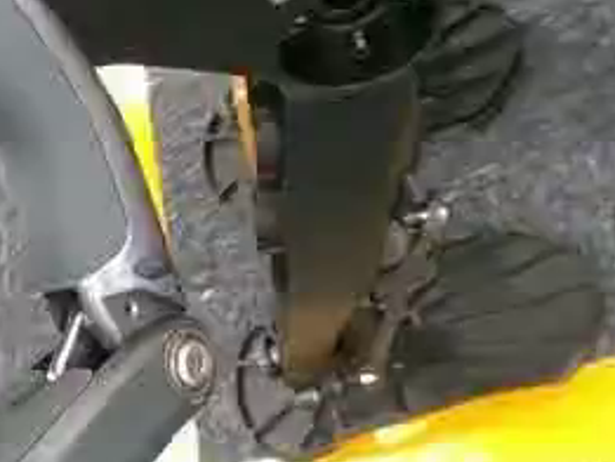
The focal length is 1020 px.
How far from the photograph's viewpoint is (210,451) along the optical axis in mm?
661

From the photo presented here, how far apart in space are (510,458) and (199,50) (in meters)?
0.366

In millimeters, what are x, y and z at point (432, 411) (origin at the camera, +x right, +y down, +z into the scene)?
(68, 103, 602)

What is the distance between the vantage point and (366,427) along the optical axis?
0.613m

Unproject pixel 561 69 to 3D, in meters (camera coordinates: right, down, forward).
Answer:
(0.148, -0.096, 0.638)

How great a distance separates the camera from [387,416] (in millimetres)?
606

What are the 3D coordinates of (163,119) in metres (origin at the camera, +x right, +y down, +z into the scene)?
(-0.110, -0.085, 0.766)

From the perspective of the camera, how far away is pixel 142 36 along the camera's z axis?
278 millimetres

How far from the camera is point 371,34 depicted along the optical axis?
0.321 metres

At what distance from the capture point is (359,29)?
32.1 cm

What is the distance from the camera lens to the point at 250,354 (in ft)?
2.123

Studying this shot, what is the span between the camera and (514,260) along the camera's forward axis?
60.6 cm

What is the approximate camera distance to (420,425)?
60.9cm
